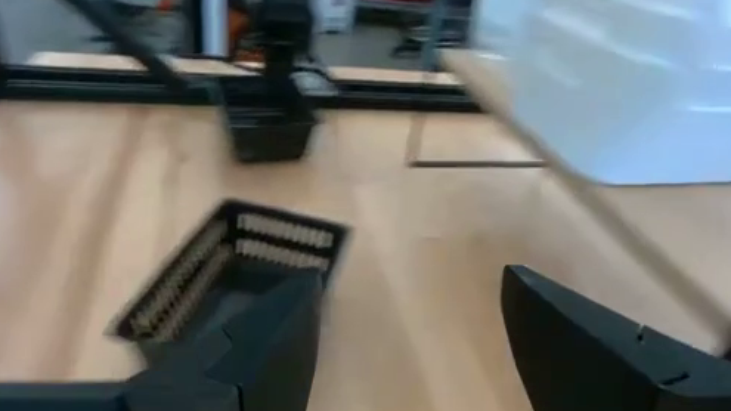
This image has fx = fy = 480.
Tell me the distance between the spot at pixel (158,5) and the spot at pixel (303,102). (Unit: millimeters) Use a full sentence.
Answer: Going straight from the spot at pixel (158,5) to the spot at pixel (303,102) covers 2347 millimeters.
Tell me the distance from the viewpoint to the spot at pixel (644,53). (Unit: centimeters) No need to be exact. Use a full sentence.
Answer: The range from the camera to the spot at pixel (644,53) is 27 centimeters.
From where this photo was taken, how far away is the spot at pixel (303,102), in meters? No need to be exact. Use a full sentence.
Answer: The range from the camera to the spot at pixel (303,102) is 0.62 meters.
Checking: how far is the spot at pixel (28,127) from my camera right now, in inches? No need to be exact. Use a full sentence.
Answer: The depth of the spot at pixel (28,127) is 21 inches.
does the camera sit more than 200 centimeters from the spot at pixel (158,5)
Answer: yes
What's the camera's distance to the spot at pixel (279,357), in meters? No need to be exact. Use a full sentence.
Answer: From the viewpoint of this photo, the spot at pixel (279,357) is 0.07 meters away.
